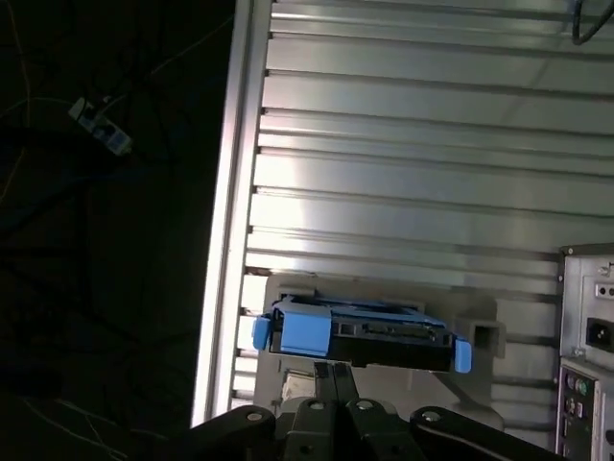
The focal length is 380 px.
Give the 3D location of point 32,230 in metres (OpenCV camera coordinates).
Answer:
(-0.879, -0.025, 1.212)

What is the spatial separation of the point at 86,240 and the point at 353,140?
1128mm

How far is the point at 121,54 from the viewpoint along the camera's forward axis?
1.26 metres

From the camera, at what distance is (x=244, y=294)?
1.206 ft

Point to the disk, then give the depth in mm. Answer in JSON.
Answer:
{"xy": [385, 338], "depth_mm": 209}

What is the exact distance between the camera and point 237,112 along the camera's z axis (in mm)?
377

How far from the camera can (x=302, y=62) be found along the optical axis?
1.246 feet

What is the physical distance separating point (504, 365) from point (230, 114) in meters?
0.35

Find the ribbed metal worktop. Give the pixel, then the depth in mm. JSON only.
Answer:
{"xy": [403, 192], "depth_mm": 366}

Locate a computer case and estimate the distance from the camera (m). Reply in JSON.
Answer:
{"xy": [588, 369], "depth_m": 0.305}

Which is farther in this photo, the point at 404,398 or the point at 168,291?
the point at 168,291

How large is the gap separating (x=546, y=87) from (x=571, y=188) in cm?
10.1

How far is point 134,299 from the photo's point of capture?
119.7cm

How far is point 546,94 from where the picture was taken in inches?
14.34

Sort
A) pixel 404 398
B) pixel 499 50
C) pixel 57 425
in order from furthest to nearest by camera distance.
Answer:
pixel 57 425
pixel 499 50
pixel 404 398

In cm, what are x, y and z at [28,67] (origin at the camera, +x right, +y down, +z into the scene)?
(-91.6, -56.3, 124.6)

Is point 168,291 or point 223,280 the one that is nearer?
point 223,280

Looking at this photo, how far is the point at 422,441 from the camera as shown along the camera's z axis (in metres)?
0.10

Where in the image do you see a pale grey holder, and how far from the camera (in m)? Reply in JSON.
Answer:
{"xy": [477, 338], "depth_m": 0.335}

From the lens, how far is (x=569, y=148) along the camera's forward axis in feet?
1.18

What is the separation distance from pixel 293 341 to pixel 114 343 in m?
1.18
